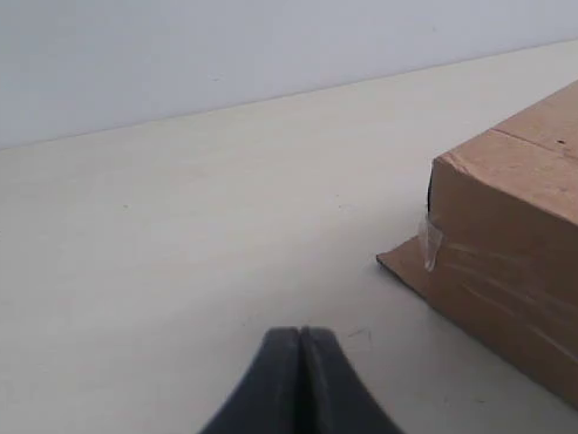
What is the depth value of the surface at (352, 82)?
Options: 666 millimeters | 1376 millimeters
666 millimeters
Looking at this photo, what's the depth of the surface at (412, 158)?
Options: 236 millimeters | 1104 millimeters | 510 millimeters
510 millimeters
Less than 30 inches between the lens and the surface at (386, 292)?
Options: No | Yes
Yes
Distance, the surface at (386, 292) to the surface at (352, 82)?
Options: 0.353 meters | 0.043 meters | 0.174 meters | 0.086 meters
0.353 meters
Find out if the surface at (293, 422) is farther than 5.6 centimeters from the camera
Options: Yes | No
Yes
